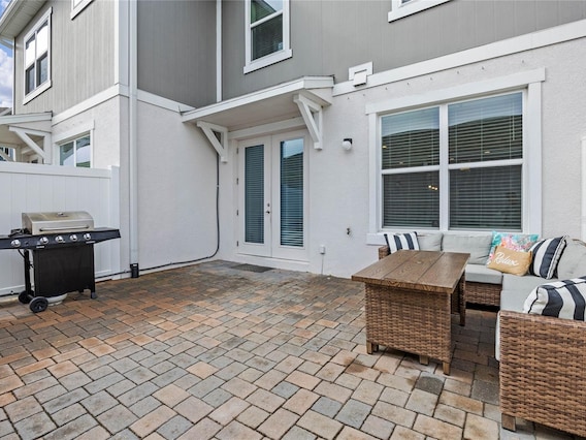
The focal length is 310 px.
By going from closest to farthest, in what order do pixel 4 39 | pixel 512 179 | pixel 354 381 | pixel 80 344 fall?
1. pixel 354 381
2. pixel 80 344
3. pixel 512 179
4. pixel 4 39

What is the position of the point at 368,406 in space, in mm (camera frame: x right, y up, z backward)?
(438, -1074, -1805)

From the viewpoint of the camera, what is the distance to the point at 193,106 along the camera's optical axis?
19.8 ft

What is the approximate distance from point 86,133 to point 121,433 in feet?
18.7

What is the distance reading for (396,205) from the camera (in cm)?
455

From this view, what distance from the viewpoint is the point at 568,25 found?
339 cm

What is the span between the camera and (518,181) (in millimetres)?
3726

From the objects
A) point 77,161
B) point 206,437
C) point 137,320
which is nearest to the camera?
point 206,437

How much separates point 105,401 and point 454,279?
234 centimetres

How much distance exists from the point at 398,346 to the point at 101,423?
76.2 inches

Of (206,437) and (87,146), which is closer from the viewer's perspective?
(206,437)

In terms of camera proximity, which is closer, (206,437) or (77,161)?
(206,437)

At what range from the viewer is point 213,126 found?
605 centimetres

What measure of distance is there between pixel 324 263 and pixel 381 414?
3380 millimetres

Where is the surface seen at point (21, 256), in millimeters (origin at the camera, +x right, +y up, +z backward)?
(-3456, -465, -3920)

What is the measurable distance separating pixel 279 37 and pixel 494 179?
13.7 feet

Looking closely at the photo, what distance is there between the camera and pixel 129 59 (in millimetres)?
5008

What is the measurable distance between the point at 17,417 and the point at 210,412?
1049 mm

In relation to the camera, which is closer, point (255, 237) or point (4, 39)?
point (255, 237)

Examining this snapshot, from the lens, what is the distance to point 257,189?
6.16m

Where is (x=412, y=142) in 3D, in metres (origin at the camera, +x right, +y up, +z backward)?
(1.67, 1.09, -4.40)

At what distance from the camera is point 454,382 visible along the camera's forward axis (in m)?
2.06

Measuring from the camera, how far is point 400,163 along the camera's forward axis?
4.49 meters
